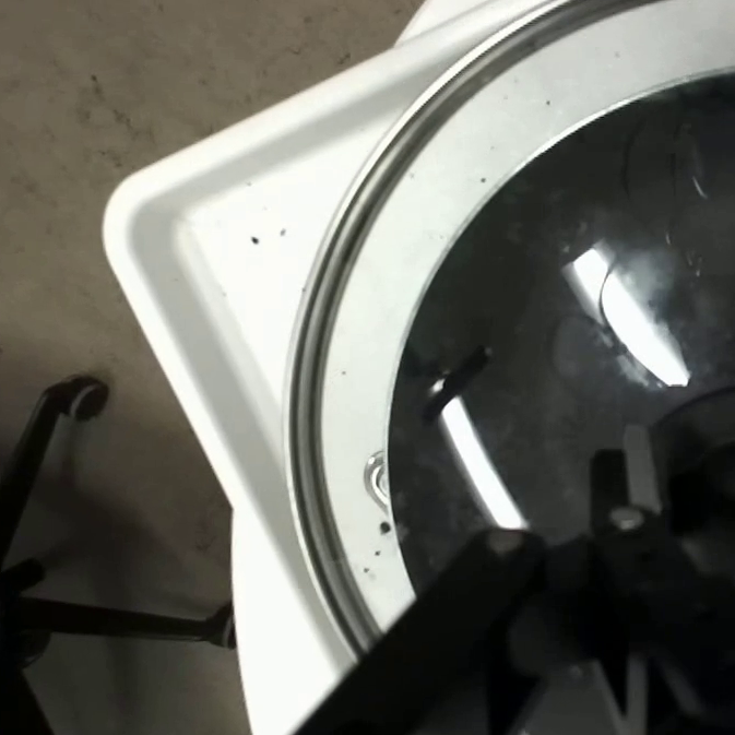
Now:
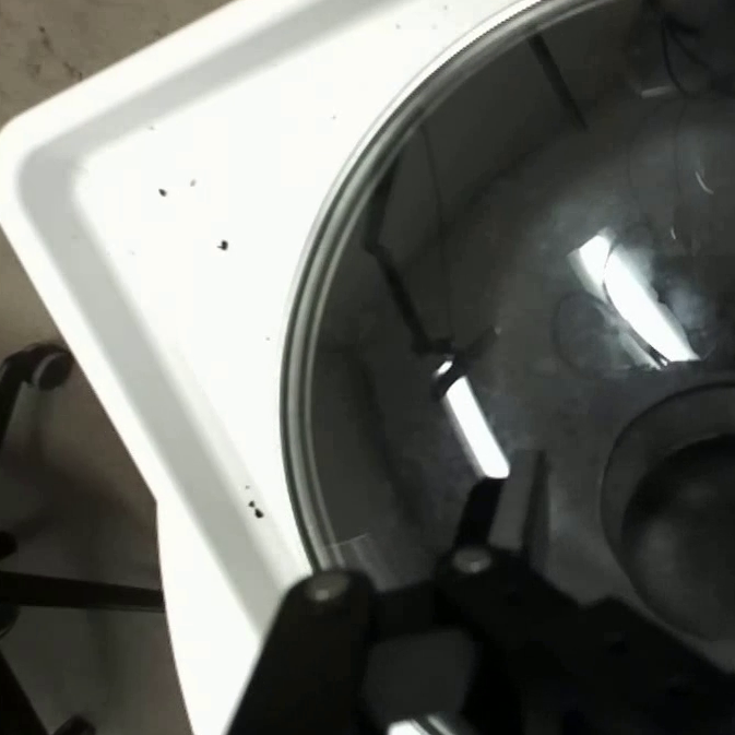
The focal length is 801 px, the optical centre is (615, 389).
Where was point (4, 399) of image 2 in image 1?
[42, 429]
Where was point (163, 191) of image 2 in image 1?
[255, 239]
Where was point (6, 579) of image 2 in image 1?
[38, 605]
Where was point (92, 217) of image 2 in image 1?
[189, 262]
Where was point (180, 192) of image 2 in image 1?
[271, 240]
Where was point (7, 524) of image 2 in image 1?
[36, 551]
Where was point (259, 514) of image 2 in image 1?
hidden
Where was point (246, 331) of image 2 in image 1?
hidden
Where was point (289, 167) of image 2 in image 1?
hidden
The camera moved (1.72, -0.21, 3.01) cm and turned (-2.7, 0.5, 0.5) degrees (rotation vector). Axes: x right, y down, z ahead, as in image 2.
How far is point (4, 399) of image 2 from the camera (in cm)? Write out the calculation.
In image 1: (42, 429)
Lens distortion: small
Corrected for the turn = (42, 429) rotated by (2.7, -0.5, -0.5) degrees = (32, 396)
Shift in x = 32 − 4 = 28 px
Pixels from centre = 32 − 615 = -583 px
Depth = (focal length × move right − pixels from centre × move ahead) ÷ shift = (801 × 1.72 − (-583) × 3.01) ÷ 28 = (1377.72 − (-1754.83)) ÷ 28 = 3132.55 ÷ 28 = 111.9 cm
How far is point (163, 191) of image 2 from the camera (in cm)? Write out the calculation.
In image 1: (255, 239)
Lens distortion: small
Corrected for the turn = (255, 239) rotated by (2.7, -0.5, -0.5) degrees = (241, 202)
Shift in x = 241 − 163 = 78 px
Pixels from centre = 241 − 615 = -374 px
Depth = (focal length × move right − pixels from centre × move ahead) ÷ shift = (801 × 1.72 − (-374) × 3.01) ÷ 78 = (1377.72 − (-1125.74)) ÷ 78 = 2503.46 ÷ 78 = 32.1 cm
